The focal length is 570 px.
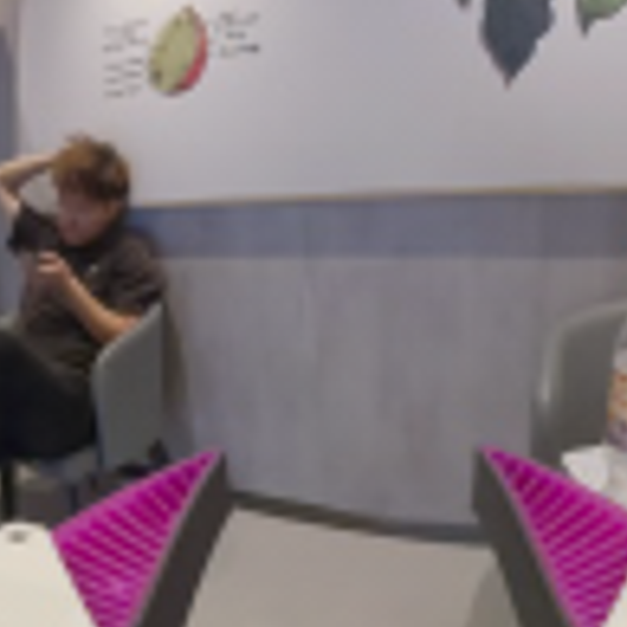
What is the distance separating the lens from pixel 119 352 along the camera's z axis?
1.398 m

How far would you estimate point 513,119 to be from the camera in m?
1.229

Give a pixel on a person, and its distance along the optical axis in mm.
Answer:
[54, 326], 1533 mm

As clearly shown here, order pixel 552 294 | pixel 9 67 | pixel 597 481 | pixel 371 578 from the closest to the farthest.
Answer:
pixel 597 481 → pixel 552 294 → pixel 371 578 → pixel 9 67

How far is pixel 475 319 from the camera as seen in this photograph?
1.426m

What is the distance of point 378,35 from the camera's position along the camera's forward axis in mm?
1302

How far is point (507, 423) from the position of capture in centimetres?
146.3

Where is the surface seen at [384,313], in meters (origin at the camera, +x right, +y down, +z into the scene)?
(0.191, 0.002, 1.524)

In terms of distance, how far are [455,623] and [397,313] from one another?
845mm

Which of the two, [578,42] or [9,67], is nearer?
[578,42]

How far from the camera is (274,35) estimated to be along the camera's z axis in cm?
140.7

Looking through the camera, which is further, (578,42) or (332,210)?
(332,210)

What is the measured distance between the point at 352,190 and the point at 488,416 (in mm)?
712

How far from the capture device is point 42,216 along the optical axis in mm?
1689

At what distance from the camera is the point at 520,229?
4.331ft

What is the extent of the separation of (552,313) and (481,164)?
416mm

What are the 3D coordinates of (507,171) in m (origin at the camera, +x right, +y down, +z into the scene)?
(0.463, -0.334, 1.268)

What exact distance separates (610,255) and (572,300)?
15.1 cm
